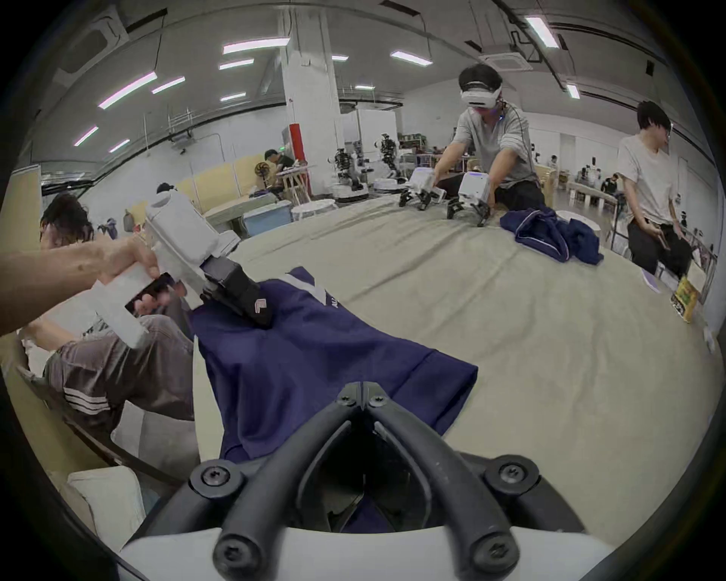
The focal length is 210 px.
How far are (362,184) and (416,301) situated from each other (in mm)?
3580

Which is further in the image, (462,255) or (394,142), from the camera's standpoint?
(394,142)

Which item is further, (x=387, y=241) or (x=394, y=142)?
(x=394, y=142)

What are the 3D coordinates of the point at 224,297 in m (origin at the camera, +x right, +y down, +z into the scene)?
(-0.173, 0.008, 0.233)

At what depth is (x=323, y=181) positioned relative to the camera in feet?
12.769

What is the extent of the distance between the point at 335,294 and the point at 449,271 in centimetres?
22.7

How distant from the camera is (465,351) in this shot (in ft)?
0.814

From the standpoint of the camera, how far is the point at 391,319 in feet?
1.043

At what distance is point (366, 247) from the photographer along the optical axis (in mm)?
546

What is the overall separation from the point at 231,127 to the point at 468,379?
6800mm

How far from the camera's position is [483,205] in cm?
62.1

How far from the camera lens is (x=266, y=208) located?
8.053ft

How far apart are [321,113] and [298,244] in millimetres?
4263

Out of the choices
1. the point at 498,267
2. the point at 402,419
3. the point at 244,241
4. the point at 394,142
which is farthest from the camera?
the point at 394,142

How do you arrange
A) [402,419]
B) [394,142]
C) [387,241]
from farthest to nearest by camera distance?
[394,142]
[387,241]
[402,419]

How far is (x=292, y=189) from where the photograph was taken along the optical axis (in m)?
3.034

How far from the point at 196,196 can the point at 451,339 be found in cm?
542.3

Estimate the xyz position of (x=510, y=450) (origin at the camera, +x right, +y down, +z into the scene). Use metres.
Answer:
(0.140, 0.152, 0.136)

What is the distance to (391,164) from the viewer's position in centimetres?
357.9

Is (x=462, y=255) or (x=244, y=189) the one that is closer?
(x=462, y=255)

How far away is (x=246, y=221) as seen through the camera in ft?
7.752

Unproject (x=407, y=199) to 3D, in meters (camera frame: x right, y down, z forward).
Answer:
(0.199, -0.414, 0.902)

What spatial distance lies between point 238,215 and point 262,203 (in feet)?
1.262
